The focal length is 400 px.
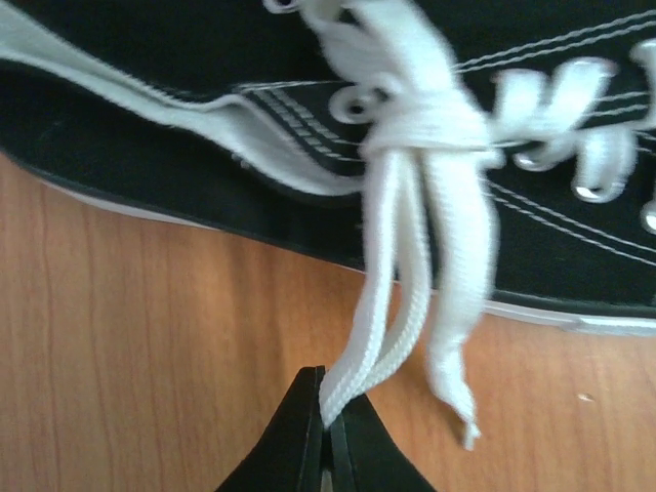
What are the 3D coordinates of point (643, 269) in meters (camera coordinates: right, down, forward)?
(0.076, 0.005, 0.094)

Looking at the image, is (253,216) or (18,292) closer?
(253,216)

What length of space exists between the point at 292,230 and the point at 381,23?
50 mm

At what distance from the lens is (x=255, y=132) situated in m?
0.087

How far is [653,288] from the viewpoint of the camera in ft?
0.312

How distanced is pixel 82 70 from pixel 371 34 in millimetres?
64

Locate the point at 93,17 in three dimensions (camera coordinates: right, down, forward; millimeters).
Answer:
(-56, -56, 97)

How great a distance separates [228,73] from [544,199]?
8.2 centimetres

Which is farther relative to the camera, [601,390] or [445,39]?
[601,390]

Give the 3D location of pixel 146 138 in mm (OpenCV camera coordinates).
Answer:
(-43, -27, 97)

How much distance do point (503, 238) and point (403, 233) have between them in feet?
0.122

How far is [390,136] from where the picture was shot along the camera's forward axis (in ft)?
0.224

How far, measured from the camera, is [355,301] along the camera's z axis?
0.425 feet

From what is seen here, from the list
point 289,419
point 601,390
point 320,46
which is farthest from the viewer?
point 601,390

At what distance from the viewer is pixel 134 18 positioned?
9.7cm

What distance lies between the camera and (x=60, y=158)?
102 millimetres

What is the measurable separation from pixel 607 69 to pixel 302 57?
0.065 metres

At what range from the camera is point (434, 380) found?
115mm

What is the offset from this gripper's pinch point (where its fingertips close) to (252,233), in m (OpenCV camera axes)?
(-0.019, -0.038, 0.009)

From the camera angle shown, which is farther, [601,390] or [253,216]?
[601,390]

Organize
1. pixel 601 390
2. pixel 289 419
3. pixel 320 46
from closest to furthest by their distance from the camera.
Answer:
pixel 289 419 < pixel 320 46 < pixel 601 390

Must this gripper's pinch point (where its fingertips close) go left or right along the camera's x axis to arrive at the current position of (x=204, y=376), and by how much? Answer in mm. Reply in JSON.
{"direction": "left", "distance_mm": 41}

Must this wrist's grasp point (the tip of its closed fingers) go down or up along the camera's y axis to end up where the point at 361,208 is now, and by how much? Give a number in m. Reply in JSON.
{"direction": "up", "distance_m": 0.044}

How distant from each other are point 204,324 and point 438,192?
0.094m

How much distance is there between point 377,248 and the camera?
0.076 m

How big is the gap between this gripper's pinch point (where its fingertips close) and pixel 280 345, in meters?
0.040

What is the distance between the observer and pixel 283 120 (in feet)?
0.263
